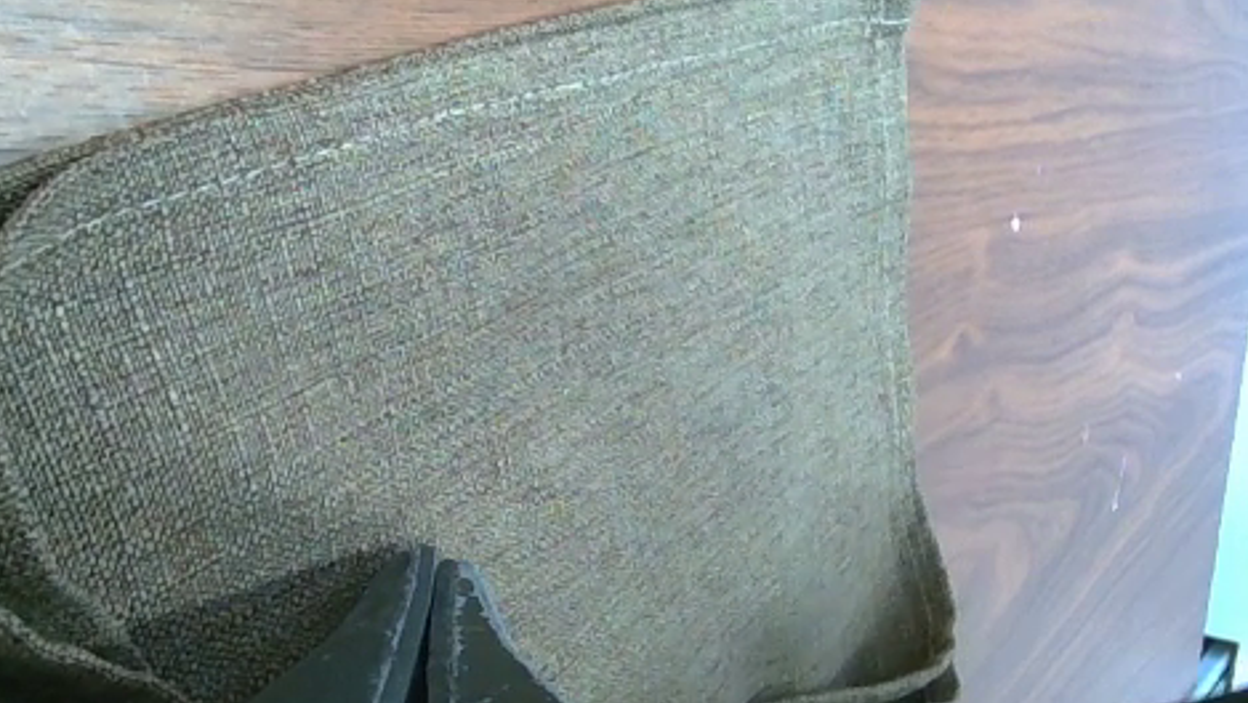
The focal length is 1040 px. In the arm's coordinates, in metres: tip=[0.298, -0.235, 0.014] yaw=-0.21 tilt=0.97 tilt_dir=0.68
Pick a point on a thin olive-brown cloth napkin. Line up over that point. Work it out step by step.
Thin olive-brown cloth napkin: at (536, 299)
Going straight down, the gripper lands at: (411, 576)
Error right in the image ≈ 0.023 m
Error up in the image ≈ 0.040 m
Image right, in the arm's axes = (cos(yaw), sin(yaw)) = (cos(-0.21), sin(-0.21)) = (0.978, -0.208)
Image up, in the arm's axes = (-sin(yaw), cos(yaw)) = (0.208, 0.978)
Move = error right × image right + error up × image up = 0.023 × (0.978, -0.208) + 0.040 × (0.208, 0.978) = (0.031, 0.034) m
Target = tip + move = (0.298, -0.235) + (0.031, 0.034) = (0.329, -0.201) m
Distance to move = √(0.031² + 0.034²) = 0.046 m
Lined up already (within 0.02 m)? 0.046 ≥ 0.02, so no
